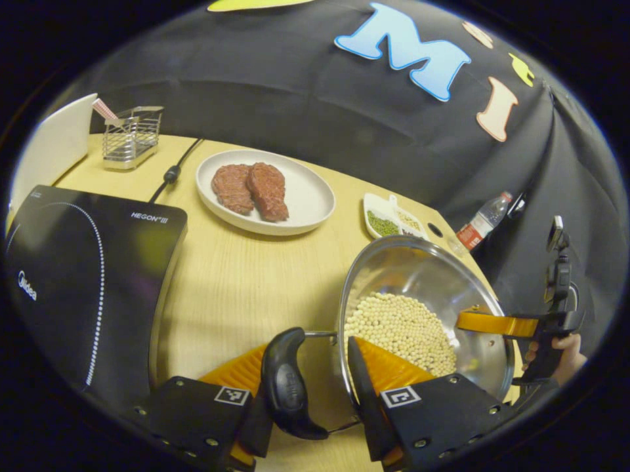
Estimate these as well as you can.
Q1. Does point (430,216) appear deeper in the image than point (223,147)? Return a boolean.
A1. True

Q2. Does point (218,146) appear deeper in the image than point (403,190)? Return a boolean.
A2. False

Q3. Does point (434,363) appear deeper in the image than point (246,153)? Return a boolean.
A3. False

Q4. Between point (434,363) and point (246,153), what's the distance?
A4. Approx. 0.454 m.

